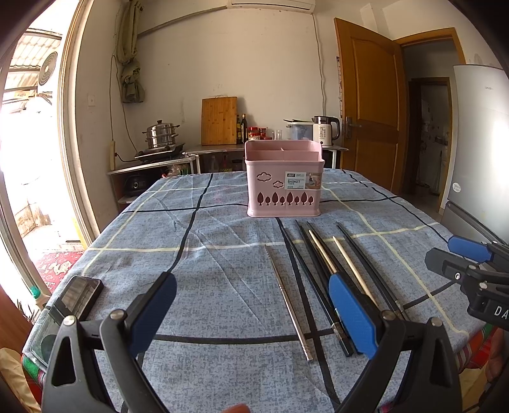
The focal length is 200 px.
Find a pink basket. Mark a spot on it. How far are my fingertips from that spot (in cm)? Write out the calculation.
Where the fingertips would meet: at (251, 269), depth ≈ 13.1 cm
Pink basket: at (284, 187), depth ≈ 35.9 cm
Forward = object depth − fingertip depth = 35.9 − 13.1 = 22.8 cm
Right of the fingertips ≈ 6.1 cm
Down from the fingertips ≈ -9.2 cm
Straight-line distance = √(forward² + right² + down²) = √(22.8² + 6.1² + (-9.2)²) = 25.3 cm
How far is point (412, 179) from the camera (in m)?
2.434
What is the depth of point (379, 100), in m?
1.208
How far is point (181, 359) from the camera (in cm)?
13.2
